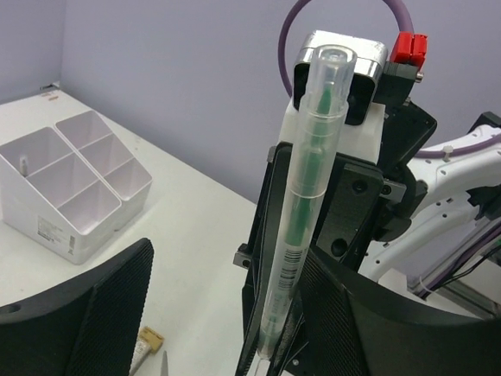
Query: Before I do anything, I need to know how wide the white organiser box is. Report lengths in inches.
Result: 8.4
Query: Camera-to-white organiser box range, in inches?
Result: 20.9
